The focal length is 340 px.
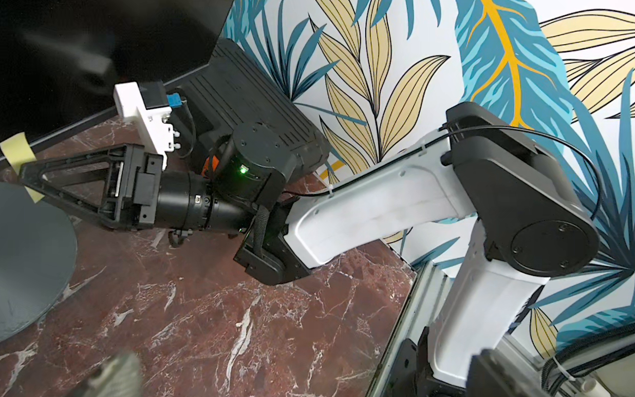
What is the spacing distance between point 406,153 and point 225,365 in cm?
34.2

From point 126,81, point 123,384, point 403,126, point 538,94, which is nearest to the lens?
point 123,384

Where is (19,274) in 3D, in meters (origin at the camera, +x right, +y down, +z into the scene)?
(-0.336, 0.079, 0.382)

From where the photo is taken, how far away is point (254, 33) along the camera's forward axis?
2.553 feet

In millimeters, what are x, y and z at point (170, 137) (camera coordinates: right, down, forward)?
(-147, -58, 335)

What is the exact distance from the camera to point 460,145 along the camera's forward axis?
0.27 metres

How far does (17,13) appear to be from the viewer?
20.2cm

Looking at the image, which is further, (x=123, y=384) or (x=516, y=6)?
(x=516, y=6)

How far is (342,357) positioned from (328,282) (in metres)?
0.11

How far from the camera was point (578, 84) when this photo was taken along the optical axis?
0.53 metres

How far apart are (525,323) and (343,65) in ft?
2.04

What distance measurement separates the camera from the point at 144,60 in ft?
1.15

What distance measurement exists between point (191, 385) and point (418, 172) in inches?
13.92

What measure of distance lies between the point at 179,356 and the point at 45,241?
0.21 metres

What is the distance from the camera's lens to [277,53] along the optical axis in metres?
0.77

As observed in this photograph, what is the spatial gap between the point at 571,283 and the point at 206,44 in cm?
73.7

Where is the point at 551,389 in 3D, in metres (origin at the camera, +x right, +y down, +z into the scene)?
(0.452, 0.342, 0.720)

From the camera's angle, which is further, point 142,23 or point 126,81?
point 126,81

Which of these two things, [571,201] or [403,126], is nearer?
[571,201]

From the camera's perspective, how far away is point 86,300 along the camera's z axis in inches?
16.31

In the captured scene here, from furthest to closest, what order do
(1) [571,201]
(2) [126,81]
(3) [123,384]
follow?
(2) [126,81] > (1) [571,201] > (3) [123,384]

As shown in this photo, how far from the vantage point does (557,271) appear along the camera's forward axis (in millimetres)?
285

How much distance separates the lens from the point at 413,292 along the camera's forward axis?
710mm
